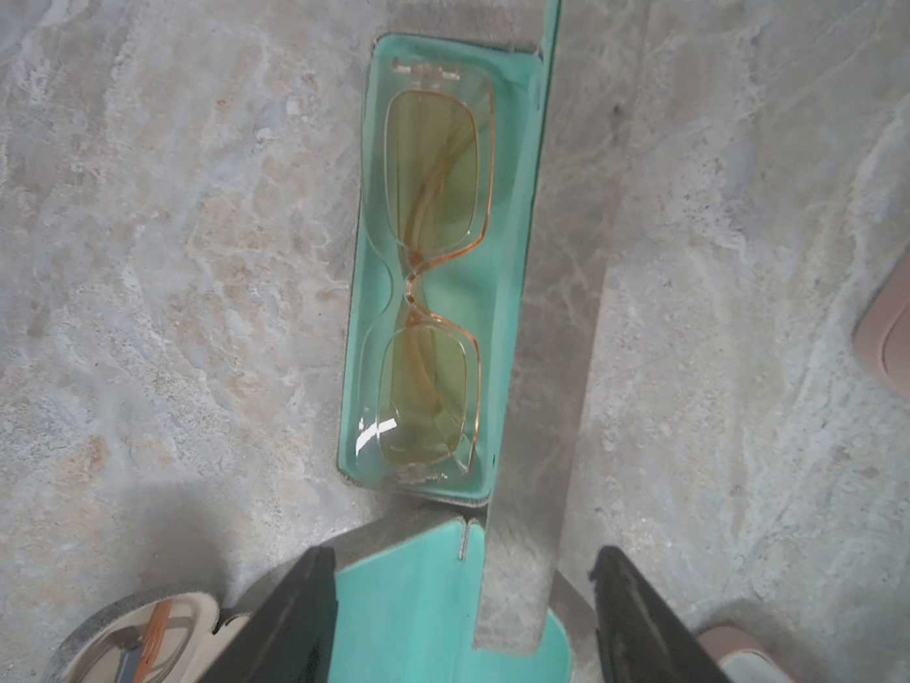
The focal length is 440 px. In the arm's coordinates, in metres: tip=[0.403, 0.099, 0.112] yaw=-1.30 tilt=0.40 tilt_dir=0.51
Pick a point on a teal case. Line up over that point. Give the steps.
Teal case: at (477, 282)
Spot straight below the gripper: (470, 528)
Offset right in the image ≈ -0.003 m
Offset up in the image ≈ 0.054 m
Image right, in the arm's axes = (cos(yaw), sin(yaw)) = (cos(-1.30), sin(-1.30)) = (0.267, -0.964)
Image up, in the arm's axes = (-sin(yaw), cos(yaw)) = (0.964, 0.267)
Move = offset right × image right + offset up × image up = -0.003 × (0.267, -0.964) + 0.054 × (0.964, 0.267) = (0.051, 0.017) m
New position = tip + move = (0.403, 0.099) + (0.051, 0.017) = (0.454, 0.116) m
Length of the move = √(0.051² + 0.017²) = 0.054 m
Lined up to begin with (within 0.02 m)? 0.054 ≥ 0.02, so no
